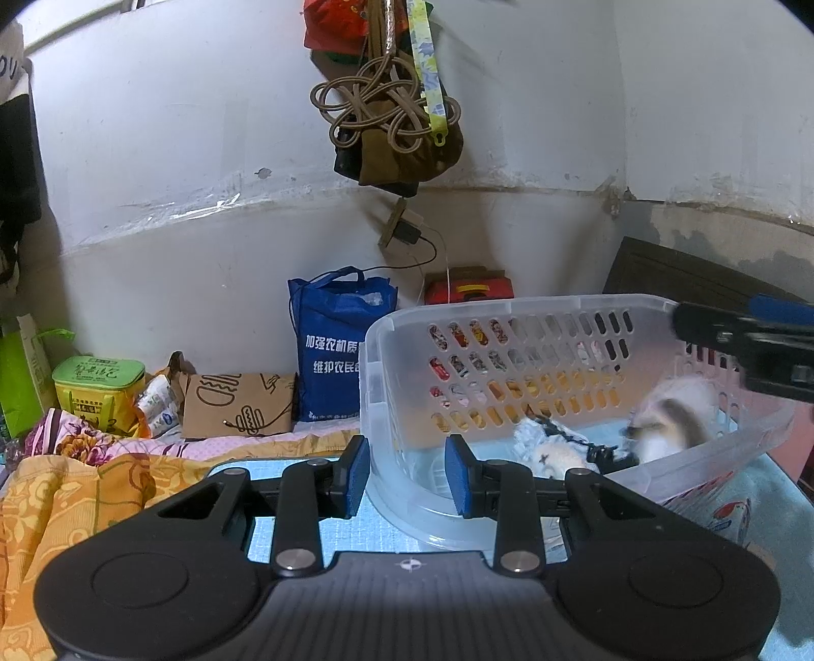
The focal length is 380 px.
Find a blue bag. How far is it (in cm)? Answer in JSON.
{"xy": [331, 313], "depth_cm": 85.3}
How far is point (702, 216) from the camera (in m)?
0.818
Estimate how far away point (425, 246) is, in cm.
97.3
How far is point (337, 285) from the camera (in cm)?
90.3
